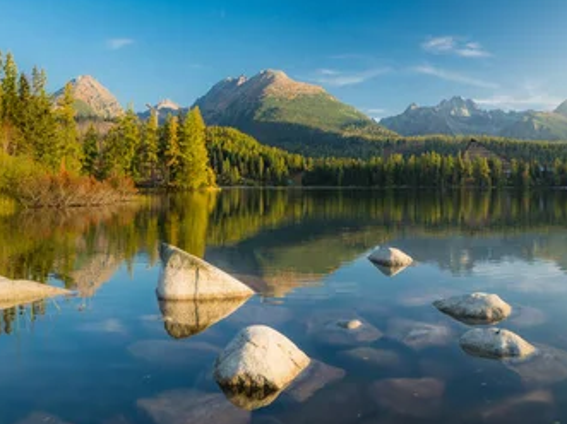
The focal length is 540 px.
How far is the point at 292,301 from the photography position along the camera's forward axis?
16249 millimetres

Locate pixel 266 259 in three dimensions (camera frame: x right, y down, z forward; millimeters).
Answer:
(-726, 2172, 25039)

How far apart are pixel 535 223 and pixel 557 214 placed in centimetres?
1233

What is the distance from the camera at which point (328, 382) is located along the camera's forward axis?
379 inches

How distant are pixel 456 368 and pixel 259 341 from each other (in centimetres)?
378

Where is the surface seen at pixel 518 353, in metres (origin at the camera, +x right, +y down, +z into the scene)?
(4.79, 2.88, 10.59)

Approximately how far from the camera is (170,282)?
55.0 ft

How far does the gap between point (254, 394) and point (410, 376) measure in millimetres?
2839

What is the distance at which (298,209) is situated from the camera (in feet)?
208

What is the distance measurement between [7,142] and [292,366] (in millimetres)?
71586

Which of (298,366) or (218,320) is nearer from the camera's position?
(298,366)

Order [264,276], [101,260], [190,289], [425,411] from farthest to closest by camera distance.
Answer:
[101,260] > [264,276] > [190,289] > [425,411]

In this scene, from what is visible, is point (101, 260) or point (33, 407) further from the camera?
point (101, 260)

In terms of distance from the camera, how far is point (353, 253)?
26263 millimetres

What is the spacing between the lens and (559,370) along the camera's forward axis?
9.78 meters

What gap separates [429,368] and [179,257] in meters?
9.44

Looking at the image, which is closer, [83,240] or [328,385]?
[328,385]

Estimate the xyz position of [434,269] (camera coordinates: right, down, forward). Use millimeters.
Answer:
(6277, 2387, 21801)

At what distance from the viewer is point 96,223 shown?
1629 inches

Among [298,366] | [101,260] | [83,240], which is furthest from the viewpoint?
[83,240]

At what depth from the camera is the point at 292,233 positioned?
36582 millimetres

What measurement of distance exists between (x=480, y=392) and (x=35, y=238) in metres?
28.1

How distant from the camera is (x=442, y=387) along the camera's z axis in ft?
30.1
